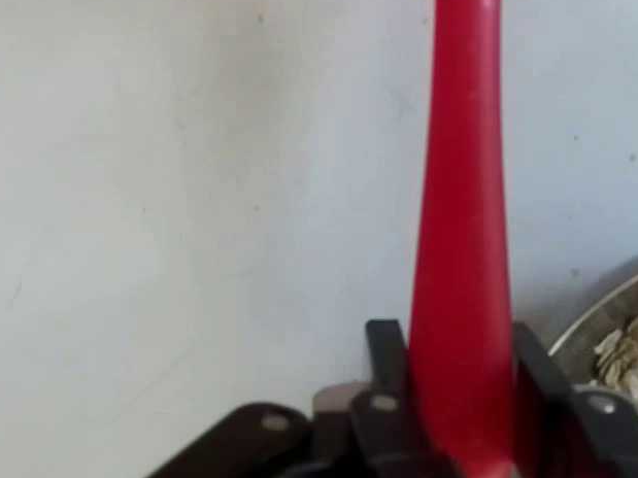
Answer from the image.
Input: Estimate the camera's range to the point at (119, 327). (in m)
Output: 0.247 metres
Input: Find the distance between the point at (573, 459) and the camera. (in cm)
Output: 12.7 centimetres
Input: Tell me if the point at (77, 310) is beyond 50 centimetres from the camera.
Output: Nope
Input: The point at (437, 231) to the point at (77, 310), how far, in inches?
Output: 5.7 inches
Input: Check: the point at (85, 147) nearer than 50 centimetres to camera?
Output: Yep
